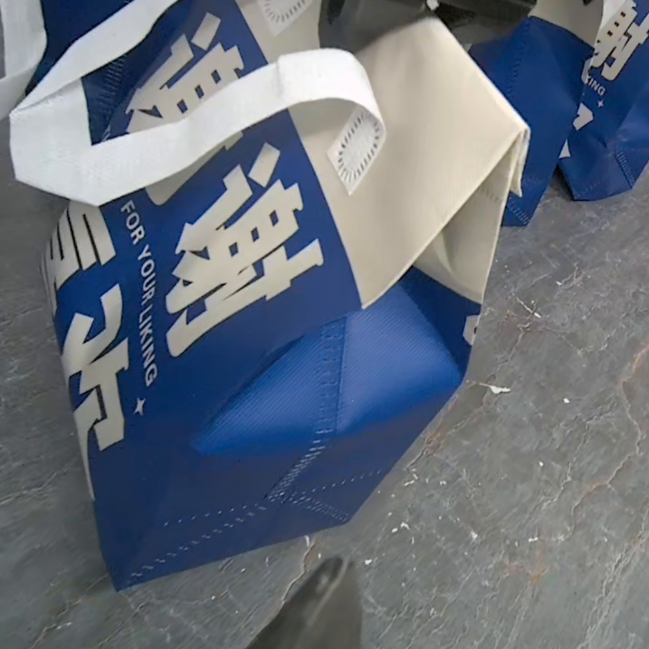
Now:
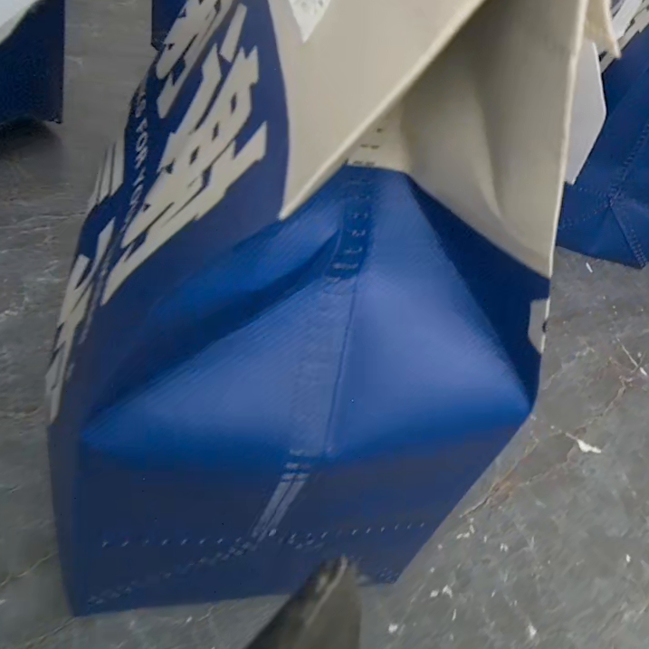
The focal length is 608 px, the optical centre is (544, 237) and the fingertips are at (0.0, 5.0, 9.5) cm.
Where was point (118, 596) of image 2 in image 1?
[153, 567]
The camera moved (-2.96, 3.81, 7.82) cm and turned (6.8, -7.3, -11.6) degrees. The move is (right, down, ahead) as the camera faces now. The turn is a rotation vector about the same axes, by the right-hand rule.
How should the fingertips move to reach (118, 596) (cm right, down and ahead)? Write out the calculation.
Match in image 1: (153, 567)
Lens distortion: small, but non-square pixels can throw off triangulation
Estimated depth ≈ 20.2 cm
Right of the camera ≈ -14.2 cm
Down from the camera ≈ 11.2 cm
Offset = (right, down, depth) − fingertips = (-14.2, 11.2, 20.2) − (0.0, 5.0, 9.5) = (-14.2, 6.2, 10.7) cm
Between the fingers? no
